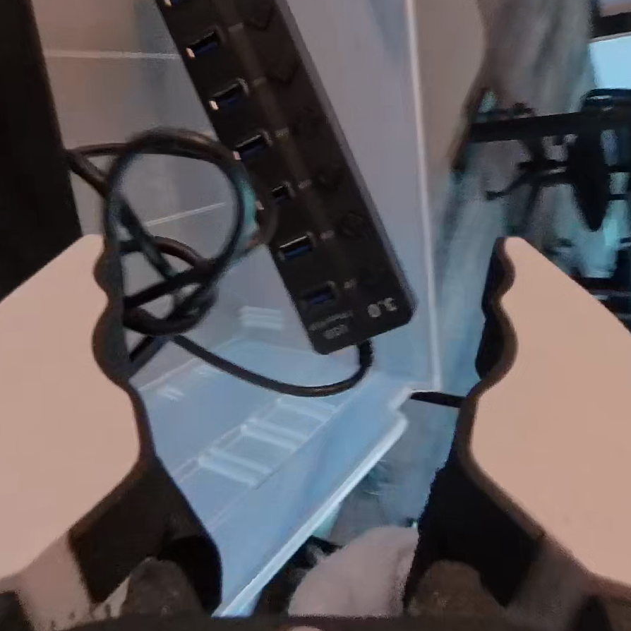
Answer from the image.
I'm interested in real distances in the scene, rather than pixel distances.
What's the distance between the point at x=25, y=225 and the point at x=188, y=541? 100mm
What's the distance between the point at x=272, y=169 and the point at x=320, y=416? 102mm
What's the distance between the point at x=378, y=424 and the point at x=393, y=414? 9mm
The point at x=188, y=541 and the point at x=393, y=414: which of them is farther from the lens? The point at x=393, y=414
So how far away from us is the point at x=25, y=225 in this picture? 145mm
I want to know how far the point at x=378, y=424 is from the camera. 228mm
